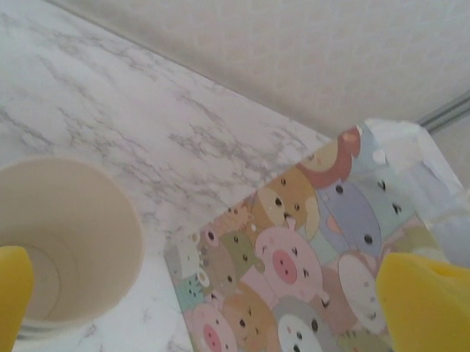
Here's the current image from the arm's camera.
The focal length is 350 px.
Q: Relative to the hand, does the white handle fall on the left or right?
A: right
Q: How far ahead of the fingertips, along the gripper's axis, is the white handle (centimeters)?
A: 13.4
